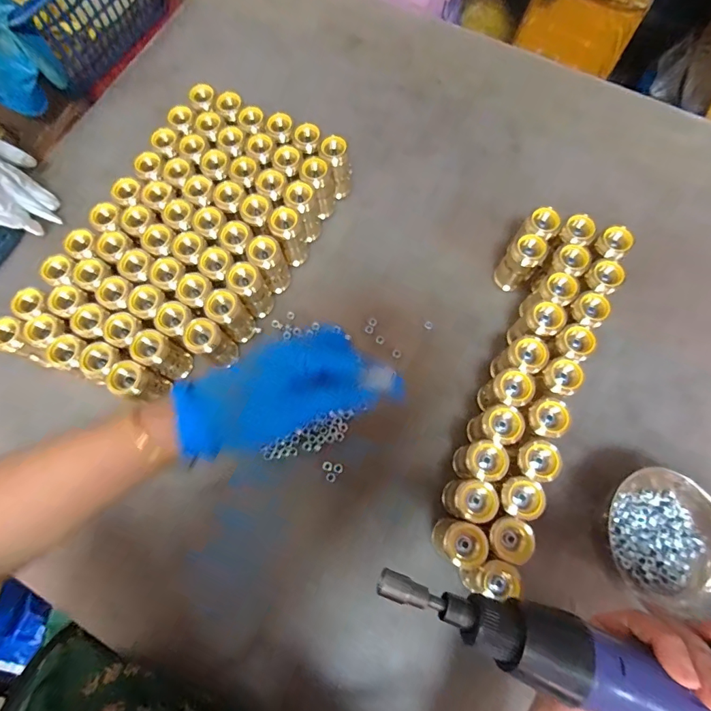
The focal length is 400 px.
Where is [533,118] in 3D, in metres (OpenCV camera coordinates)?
(0.198, -0.264, 0.450)

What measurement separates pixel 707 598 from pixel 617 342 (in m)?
0.218

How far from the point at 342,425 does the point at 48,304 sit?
291 mm

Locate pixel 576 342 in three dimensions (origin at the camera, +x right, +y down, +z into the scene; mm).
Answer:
(189, -11, 346)

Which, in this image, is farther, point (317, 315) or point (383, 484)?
point (317, 315)

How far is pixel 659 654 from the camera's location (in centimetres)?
19.8

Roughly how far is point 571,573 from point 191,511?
328 mm

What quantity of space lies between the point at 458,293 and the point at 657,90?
974mm

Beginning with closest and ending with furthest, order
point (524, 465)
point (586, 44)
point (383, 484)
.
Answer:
point (524, 465) → point (383, 484) → point (586, 44)

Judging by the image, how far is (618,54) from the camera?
895mm

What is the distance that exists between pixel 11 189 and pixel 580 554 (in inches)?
25.42

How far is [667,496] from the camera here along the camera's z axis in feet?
1.115

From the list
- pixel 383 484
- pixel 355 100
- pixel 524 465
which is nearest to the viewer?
pixel 524 465

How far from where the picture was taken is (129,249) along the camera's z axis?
38.3 cm

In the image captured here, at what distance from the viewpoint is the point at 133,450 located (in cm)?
23.9

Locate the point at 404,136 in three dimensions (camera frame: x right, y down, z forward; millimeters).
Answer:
(57, -254, 470)

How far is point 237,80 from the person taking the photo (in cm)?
48.9

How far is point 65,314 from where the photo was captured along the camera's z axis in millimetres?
366

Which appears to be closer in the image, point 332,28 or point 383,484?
point 383,484

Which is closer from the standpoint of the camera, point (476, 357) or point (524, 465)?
point (524, 465)

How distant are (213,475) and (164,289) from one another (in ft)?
0.575

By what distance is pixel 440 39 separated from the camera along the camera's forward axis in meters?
0.483

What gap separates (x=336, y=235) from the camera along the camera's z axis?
440 millimetres
